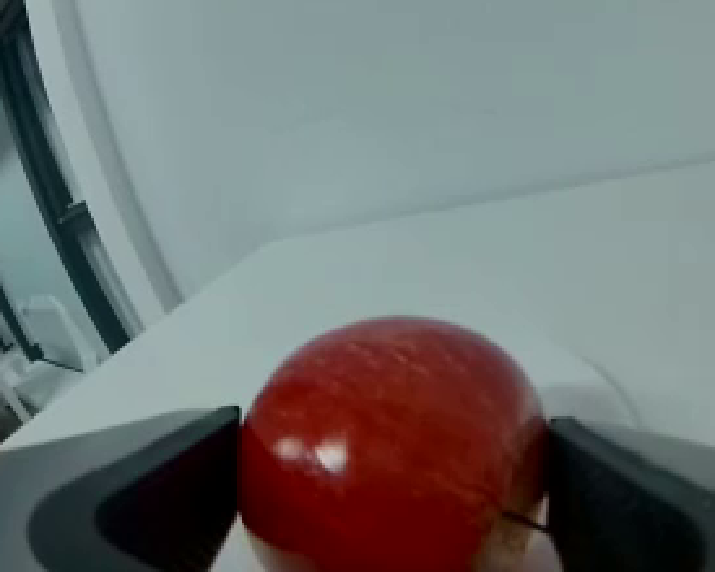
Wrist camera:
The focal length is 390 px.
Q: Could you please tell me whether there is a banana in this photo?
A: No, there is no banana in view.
Q: I want the one farther from the camera, the apple at pixel (391,474) or the plate at pixel (601,396).
A: The plate.
Q: What depth would a depth sensor at the camera report for the spot at (386,456), in mm? No need to be exact.
A: 80mm.
Q: Given the spot at (604,185) and the spot at (180,204), return the one farther from the camera.
A: The spot at (180,204).
Q: Please tell me the depth of the spot at (305,201) as seen from the camera. Answer in mm. No need to be exact.
A: 510mm.
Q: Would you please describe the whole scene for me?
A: A shiny red apple sits between the two dark jaws of a gripper, above a white surface with what looks like the rim of a white plate behind it. A plain pale wall fills the background. At the left edge there is a dark-framed window or glass door, with a white chair visible near it.
